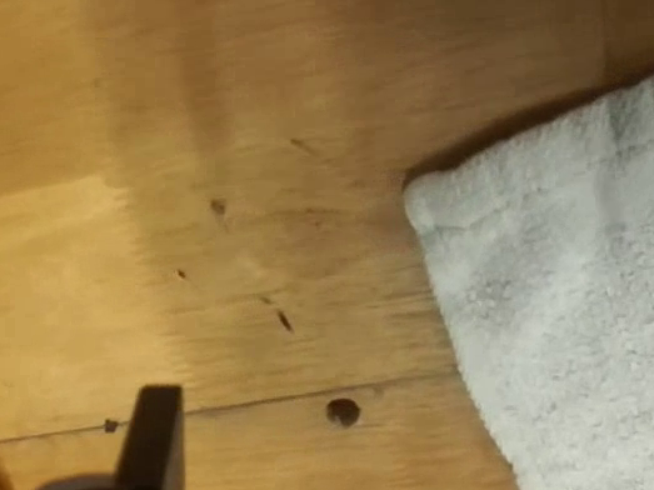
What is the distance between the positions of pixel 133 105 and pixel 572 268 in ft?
0.374

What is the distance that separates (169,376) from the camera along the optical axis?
0.256m

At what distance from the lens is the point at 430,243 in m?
0.226

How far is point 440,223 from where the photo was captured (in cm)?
22.3

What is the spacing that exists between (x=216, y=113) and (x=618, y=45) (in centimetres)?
9.1

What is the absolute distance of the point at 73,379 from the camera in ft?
0.847

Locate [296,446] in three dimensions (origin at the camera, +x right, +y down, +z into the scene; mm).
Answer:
(-9, 58, 262)

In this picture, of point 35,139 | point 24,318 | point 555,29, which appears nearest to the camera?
point 555,29

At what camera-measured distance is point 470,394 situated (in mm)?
250

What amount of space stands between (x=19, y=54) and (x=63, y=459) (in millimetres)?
124

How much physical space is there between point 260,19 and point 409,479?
136 mm

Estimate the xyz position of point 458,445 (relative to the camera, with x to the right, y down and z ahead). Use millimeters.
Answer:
(36, 56, 258)

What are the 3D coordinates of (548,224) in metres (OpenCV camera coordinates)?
(0.052, -0.005, 0.222)

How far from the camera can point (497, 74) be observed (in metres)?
0.212

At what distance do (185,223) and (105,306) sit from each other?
0.036 metres

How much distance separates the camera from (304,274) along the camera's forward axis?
0.781ft

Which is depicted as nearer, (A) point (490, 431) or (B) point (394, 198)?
(B) point (394, 198)

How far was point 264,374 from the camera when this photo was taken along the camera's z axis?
253 millimetres

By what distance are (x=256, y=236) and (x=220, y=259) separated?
0.039ft

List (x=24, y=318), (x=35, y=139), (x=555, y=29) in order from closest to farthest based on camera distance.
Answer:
(x=555, y=29) → (x=35, y=139) → (x=24, y=318)

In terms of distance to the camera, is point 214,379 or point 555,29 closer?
point 555,29

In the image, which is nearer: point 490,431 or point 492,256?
point 492,256

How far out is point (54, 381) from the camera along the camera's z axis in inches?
10.21
